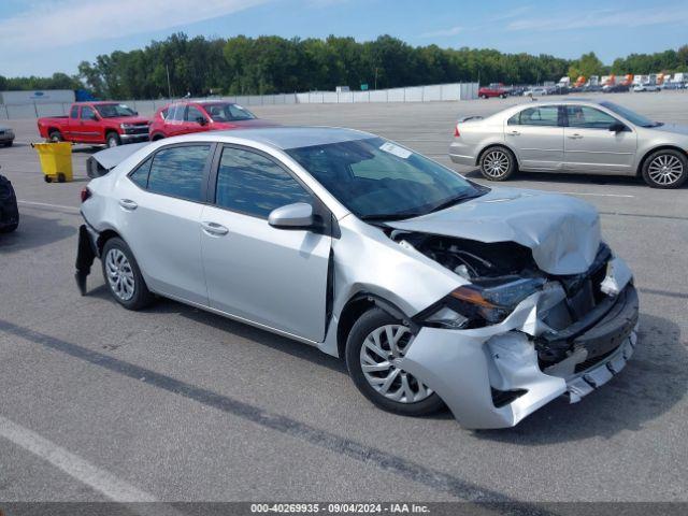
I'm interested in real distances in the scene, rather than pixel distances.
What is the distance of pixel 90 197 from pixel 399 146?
303 cm

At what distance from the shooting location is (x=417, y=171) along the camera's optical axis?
15.7ft

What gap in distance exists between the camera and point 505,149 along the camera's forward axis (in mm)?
11695

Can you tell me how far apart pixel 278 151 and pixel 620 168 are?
27.8 ft

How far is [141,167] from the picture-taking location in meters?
5.34

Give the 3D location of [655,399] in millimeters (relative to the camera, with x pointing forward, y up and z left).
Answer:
(3676, -869, -1913)

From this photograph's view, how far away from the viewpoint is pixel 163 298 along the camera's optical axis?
5719 millimetres

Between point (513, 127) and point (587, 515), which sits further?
point (513, 127)

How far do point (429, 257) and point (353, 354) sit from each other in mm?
759

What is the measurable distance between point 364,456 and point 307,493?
42 cm

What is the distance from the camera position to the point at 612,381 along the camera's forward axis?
3.91 m

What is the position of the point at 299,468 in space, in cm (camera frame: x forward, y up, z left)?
(320, -112, 24)

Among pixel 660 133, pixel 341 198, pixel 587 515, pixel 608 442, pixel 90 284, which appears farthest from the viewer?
pixel 660 133

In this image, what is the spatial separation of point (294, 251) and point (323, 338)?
606mm

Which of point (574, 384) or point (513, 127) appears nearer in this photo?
point (574, 384)

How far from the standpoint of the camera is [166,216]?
4836 mm

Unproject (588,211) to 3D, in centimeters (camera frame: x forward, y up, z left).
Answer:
(419, 33, -171)

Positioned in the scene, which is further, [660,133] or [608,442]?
[660,133]

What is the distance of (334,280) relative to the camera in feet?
12.3

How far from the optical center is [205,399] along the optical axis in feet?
13.0

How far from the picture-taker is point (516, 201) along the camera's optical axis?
168 inches

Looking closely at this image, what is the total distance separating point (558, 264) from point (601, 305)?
488 mm

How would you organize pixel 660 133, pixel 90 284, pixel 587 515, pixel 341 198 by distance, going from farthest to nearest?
pixel 660 133
pixel 90 284
pixel 341 198
pixel 587 515
